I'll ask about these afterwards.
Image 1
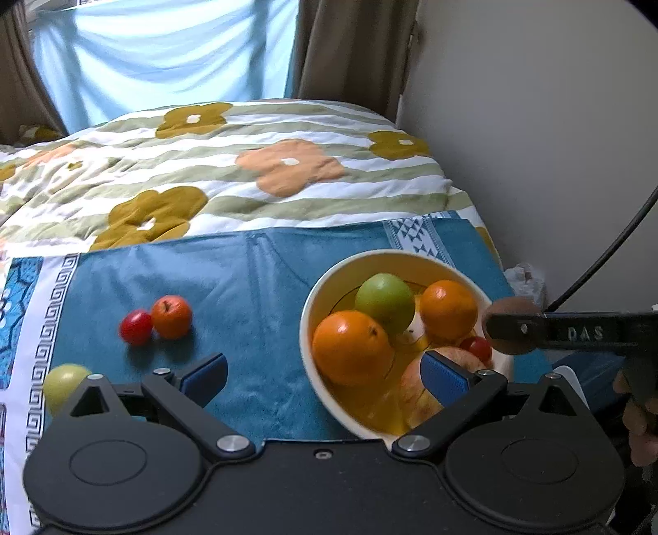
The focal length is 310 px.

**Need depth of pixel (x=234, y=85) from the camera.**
1219 millimetres

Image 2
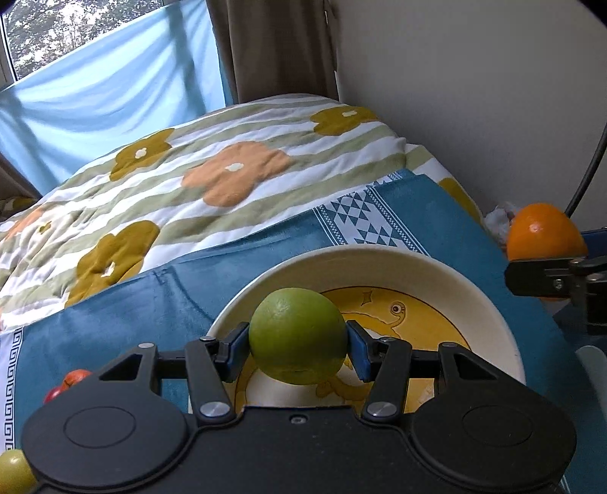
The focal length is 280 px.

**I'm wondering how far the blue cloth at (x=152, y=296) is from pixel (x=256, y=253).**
107 millimetres

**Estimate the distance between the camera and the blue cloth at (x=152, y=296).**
235 millimetres

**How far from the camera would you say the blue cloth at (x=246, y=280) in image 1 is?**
304 millimetres

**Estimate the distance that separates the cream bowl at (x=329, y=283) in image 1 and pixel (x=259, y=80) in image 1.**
1428 millimetres

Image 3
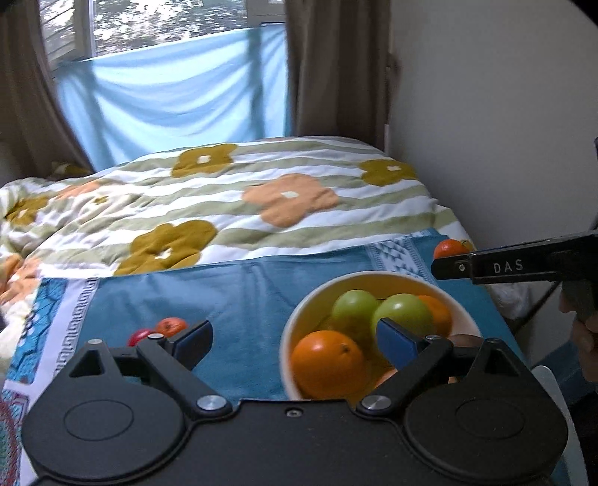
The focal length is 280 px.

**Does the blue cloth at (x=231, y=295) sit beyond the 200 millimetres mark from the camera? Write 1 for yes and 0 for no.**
1

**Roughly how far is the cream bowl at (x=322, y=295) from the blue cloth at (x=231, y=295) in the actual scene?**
111 millimetres

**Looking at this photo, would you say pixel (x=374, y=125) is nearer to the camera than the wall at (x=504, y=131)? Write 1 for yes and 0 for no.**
0

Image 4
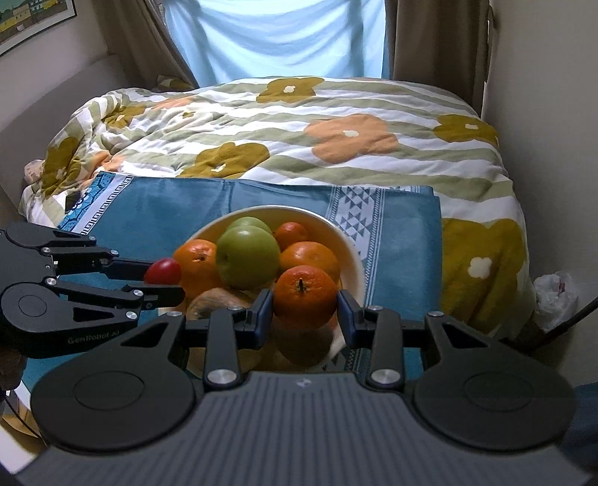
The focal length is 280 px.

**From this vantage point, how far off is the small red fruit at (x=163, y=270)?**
202 millimetres

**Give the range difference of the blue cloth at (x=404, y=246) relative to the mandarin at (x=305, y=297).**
167 millimetres

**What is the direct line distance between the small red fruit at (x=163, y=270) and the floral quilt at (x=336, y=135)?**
729 millimetres

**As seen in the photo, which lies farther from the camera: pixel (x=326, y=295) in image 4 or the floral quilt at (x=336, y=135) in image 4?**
The floral quilt at (x=336, y=135) in image 4

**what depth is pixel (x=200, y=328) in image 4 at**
88 millimetres

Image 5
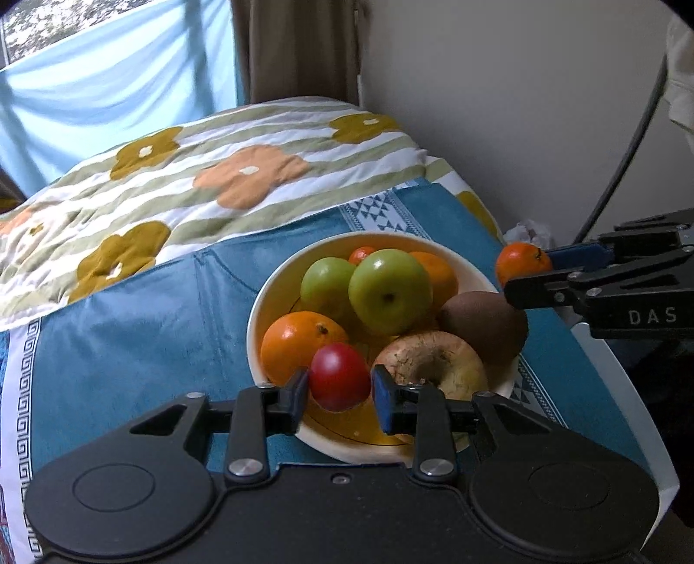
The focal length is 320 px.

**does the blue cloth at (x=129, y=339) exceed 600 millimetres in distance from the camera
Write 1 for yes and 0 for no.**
0

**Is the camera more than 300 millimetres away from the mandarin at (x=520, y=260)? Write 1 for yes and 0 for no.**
0

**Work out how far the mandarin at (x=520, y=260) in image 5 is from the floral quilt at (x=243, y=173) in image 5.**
748 millimetres

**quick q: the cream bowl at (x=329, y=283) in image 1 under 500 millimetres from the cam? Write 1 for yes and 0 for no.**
1

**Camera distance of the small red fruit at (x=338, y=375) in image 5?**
140 millimetres

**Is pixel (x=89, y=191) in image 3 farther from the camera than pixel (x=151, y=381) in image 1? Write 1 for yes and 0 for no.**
1

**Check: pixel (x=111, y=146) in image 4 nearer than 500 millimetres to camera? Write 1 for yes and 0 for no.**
0

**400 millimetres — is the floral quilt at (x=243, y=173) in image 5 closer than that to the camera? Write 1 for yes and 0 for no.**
0

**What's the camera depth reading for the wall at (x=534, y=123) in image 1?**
636 millimetres

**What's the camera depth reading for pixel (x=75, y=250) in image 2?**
608 millimetres

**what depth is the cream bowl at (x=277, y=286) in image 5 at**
255 millimetres

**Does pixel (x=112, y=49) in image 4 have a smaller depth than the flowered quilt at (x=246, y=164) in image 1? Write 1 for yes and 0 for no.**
0

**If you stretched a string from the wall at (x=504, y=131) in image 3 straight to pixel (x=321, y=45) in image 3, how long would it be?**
900 millimetres

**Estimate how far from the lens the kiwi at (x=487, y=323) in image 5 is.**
196 millimetres

